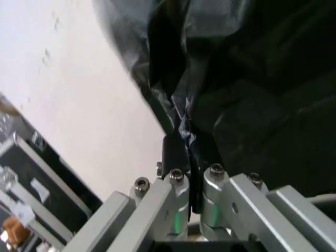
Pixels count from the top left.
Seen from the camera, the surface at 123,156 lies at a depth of 587mm.
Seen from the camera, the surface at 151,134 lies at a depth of 495mm.
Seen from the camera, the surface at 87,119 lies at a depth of 562mm.
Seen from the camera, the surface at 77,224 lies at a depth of 1112mm.
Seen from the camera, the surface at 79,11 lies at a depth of 388mm.
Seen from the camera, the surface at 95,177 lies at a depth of 729mm.
